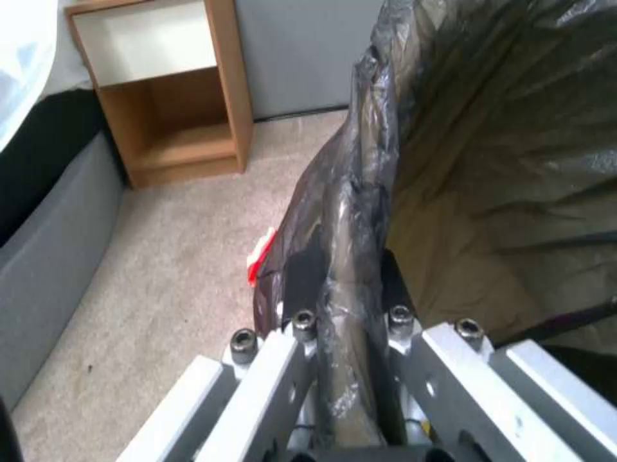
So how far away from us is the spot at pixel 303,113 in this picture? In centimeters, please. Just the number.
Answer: 131.2
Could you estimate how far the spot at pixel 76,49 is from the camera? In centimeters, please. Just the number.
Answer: 85.1
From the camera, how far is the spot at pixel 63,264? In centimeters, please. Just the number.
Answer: 72.8
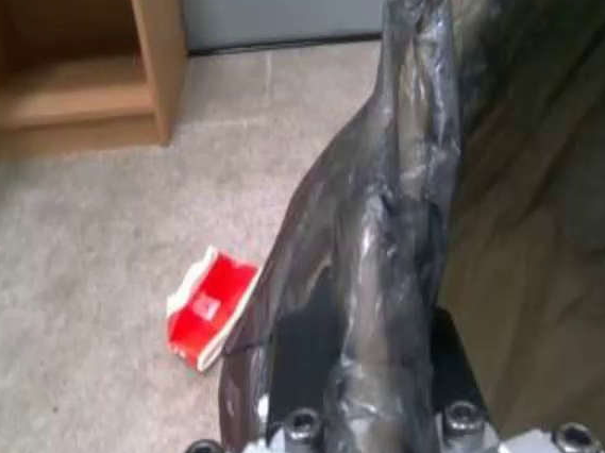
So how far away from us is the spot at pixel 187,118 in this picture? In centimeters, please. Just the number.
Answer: 108.2
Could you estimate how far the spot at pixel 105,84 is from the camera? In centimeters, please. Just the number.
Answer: 106.9
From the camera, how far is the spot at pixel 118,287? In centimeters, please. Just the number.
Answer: 77.7
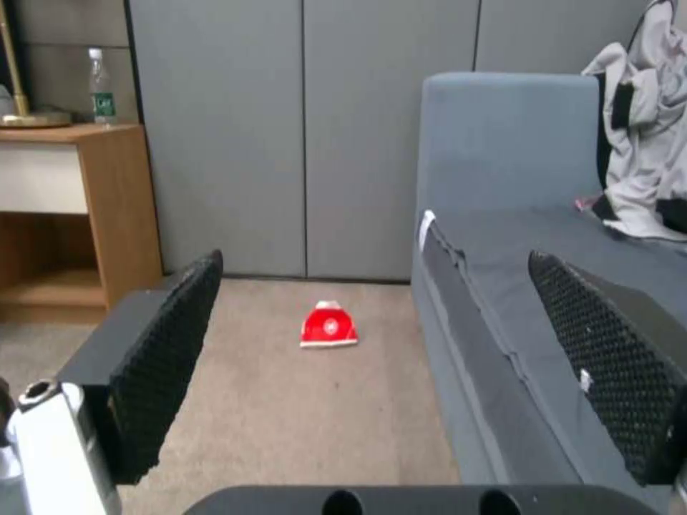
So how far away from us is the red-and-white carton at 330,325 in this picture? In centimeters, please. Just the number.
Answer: 104.3
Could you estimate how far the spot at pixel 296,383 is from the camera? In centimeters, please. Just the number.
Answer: 88.4
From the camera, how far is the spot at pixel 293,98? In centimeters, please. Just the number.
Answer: 118.7
